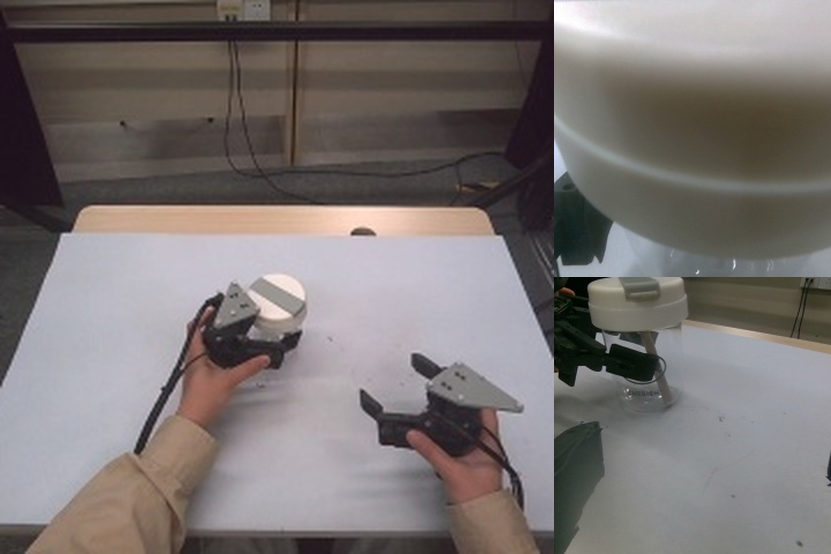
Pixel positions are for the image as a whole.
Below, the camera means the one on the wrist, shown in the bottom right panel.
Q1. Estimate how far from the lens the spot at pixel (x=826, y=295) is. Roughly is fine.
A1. That's 48 inches.

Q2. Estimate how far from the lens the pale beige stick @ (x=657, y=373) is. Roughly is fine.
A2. That's 9 inches.

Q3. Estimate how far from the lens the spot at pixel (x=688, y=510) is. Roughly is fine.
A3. That's 6 inches.

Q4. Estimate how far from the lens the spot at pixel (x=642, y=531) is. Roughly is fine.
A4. That's 6 inches.

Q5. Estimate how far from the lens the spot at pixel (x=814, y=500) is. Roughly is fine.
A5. That's 6 inches.

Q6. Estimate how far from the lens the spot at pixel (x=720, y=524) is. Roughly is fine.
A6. That's 6 inches.

